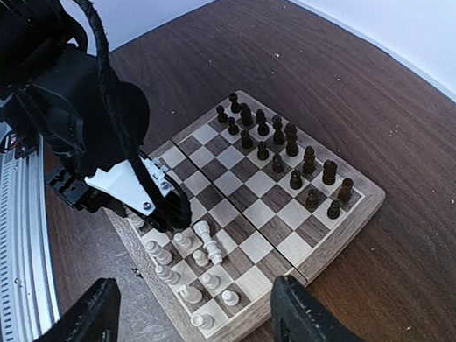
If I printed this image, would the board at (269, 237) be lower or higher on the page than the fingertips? higher
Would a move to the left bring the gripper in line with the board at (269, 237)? nope
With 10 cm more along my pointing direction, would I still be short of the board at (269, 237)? yep
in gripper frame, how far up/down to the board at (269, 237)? down by 14.7 cm
